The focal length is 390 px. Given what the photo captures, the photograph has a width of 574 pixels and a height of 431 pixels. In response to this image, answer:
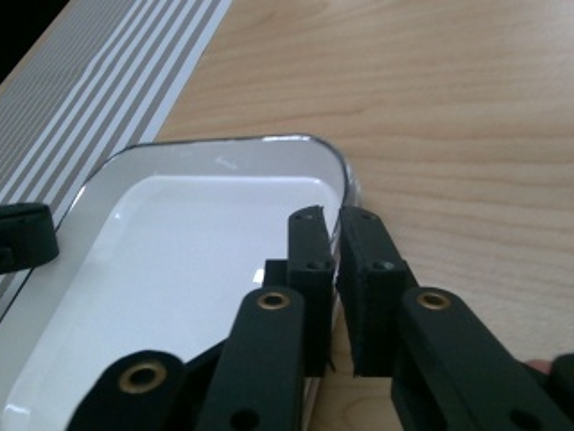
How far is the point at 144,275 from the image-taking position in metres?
0.18

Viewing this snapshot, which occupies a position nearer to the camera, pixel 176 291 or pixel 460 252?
pixel 460 252

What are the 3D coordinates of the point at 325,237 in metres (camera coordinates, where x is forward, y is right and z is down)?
(0.090, 0.009, 0.005)

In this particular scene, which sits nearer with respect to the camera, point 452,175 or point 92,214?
point 452,175

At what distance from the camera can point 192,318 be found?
6.30 inches

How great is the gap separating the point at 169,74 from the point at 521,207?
0.26 metres

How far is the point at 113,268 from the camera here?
191mm

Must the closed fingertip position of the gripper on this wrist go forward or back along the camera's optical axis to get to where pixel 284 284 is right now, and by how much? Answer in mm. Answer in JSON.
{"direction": "back", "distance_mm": 29}

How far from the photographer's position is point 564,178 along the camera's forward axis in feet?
0.43

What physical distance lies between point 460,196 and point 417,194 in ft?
0.05

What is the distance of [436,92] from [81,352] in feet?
0.64

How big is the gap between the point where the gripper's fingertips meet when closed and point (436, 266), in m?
0.05

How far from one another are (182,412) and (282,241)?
4.26 inches

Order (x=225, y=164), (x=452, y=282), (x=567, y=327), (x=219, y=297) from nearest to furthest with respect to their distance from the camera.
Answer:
1. (x=567, y=327)
2. (x=452, y=282)
3. (x=219, y=297)
4. (x=225, y=164)

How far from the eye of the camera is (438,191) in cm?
15.0

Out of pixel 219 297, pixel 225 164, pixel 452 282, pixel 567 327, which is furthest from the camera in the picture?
pixel 225 164

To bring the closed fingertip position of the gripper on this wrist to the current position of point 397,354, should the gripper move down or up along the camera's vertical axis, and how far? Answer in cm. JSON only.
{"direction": "down", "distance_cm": 1.9}

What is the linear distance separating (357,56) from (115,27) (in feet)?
0.97

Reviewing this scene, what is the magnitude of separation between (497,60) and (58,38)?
48.9cm

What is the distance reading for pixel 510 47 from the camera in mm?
168

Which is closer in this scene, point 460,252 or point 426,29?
point 460,252

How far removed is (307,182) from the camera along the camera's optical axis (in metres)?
0.17

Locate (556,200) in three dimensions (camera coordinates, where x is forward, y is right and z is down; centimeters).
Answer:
(12.8, 9.2, -0.5)

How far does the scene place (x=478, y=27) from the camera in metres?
0.18

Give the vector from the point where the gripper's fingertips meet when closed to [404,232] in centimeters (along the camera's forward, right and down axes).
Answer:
(3.5, 3.3, -0.2)

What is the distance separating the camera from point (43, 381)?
0.555 feet

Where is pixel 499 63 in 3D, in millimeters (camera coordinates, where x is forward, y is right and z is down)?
(166, 93, -66)
